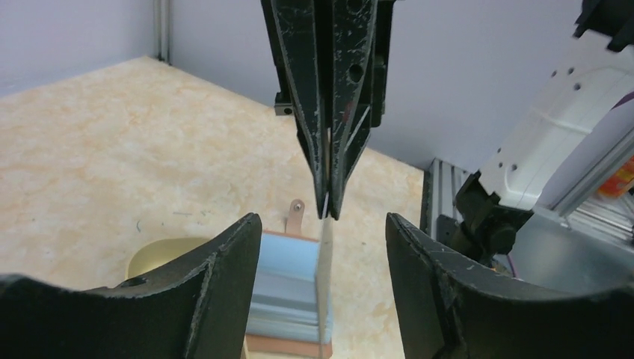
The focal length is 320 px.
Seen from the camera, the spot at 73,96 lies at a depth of 0.565 m.
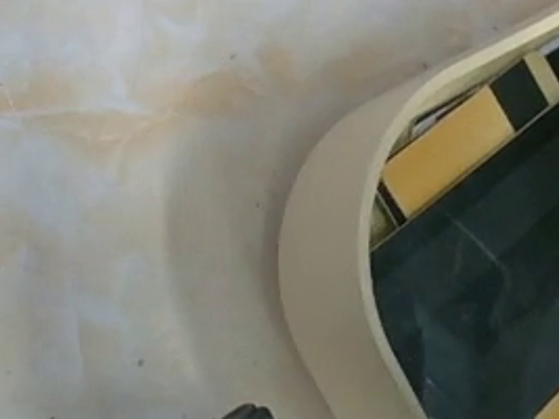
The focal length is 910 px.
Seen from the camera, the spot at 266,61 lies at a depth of 0.192 m.
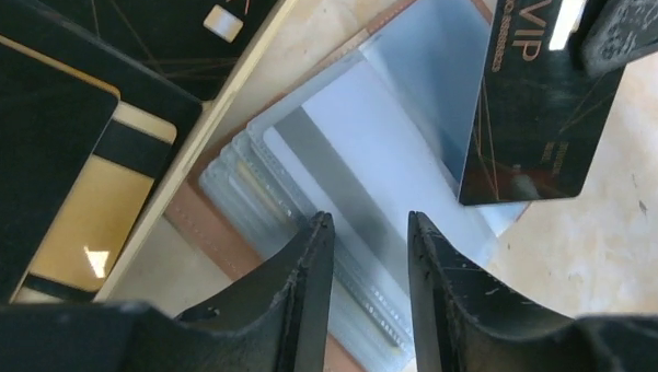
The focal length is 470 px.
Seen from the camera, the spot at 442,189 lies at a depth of 0.176 m.
